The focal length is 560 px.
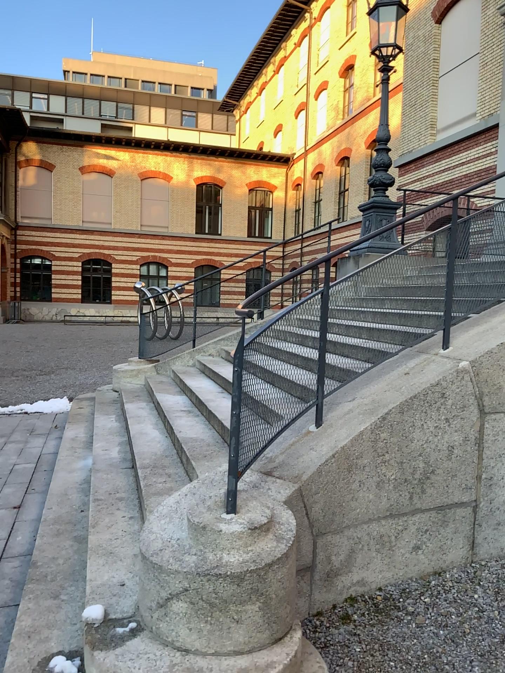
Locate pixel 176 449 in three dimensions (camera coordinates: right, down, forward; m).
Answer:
(-0.56, 0.89, 4.14)

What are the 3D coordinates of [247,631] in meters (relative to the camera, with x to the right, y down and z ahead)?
(-0.02, 1.18, 2.17)

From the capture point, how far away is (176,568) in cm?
222

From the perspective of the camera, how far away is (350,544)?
3070mm

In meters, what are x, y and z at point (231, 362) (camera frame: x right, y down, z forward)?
(-0.10, 0.16, 2.67)

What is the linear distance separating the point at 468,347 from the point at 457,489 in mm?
883

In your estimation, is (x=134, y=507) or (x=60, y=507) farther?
(x=60, y=507)

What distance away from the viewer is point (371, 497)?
3.13 m

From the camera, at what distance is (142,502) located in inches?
140

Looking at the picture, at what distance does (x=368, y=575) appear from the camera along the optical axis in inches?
124

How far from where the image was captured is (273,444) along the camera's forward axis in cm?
312

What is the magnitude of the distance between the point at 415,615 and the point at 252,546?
1247 mm

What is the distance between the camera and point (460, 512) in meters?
3.44

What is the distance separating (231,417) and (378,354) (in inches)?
55.8

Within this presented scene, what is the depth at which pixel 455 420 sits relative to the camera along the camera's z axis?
11.1 feet

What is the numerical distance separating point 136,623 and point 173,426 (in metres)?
2.37

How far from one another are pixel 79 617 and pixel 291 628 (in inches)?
35.7

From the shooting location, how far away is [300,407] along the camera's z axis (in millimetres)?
3150

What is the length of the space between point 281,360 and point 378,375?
0.84 m
